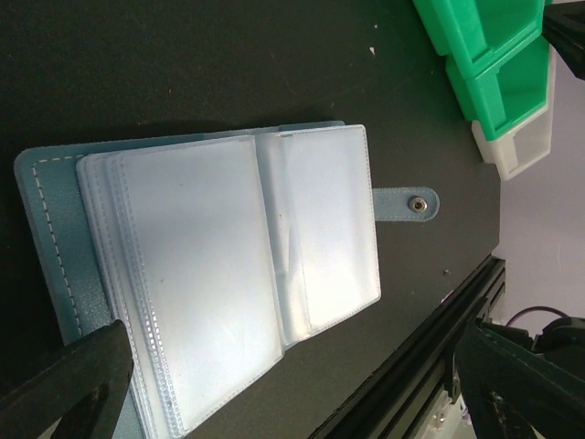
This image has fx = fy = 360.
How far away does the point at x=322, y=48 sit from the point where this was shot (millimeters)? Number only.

191

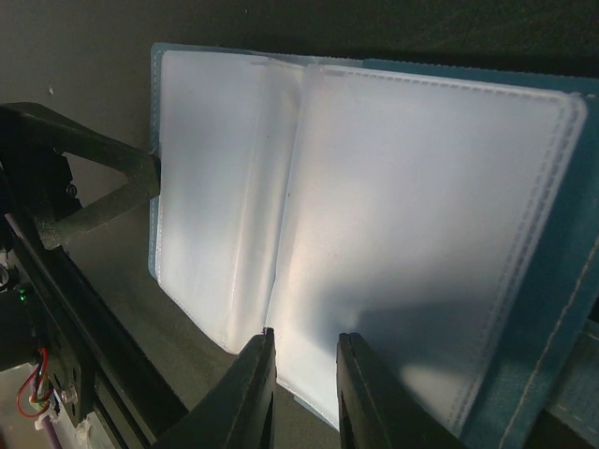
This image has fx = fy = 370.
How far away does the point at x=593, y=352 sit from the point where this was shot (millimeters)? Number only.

66

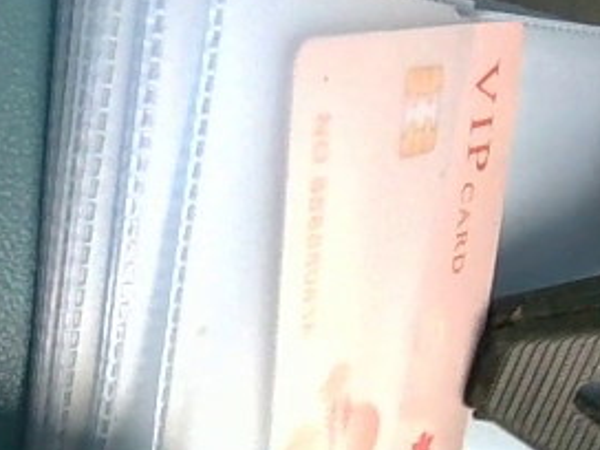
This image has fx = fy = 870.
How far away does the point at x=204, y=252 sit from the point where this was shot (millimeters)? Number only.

90

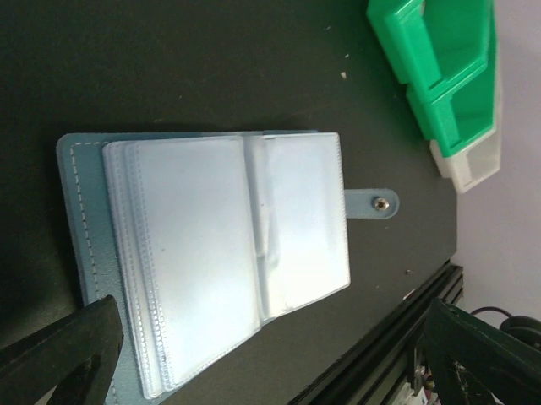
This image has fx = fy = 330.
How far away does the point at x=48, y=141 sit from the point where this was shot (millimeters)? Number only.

102

